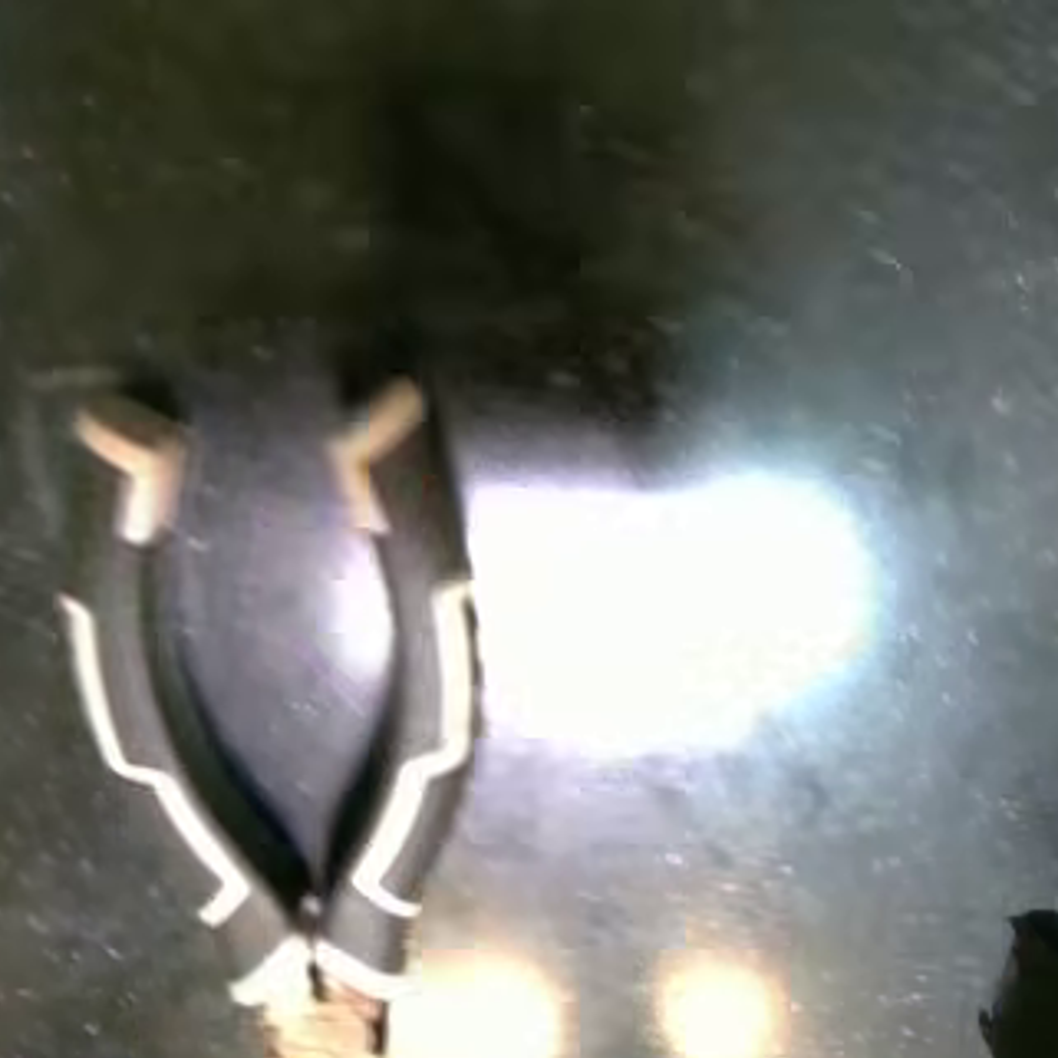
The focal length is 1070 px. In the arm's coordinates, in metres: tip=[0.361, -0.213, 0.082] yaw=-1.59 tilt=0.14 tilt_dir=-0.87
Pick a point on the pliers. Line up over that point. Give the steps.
Pliers: at (311, 927)
Going straight down, the gripper lands at: (438, 704)
Error right in the image ≈ -0.020 m
Error up in the image ≈ -0.042 m
Image right, in the arm's axes = (cos(yaw), sin(yaw)) = (cos(-1.59), sin(-1.59)) = (-0.019, -1.000)
Image up, in the arm's axes = (-sin(yaw), cos(yaw)) = (1.000, -0.019)
Move = error right × image right + error up × image up = -0.020 × (-0.019, -1.000) + (-0.042) × (1.000, -0.019) = (-0.042, 0.021) m
Target = tip + move = (0.361, -0.213) + (-0.042, 0.021) = (0.319, -0.192) m
Length of the move = √((-0.042)² + 0.021²) = 0.047 m
Lined up before moving (within 0.02 m)? 0.047 ≥ 0.02, so no
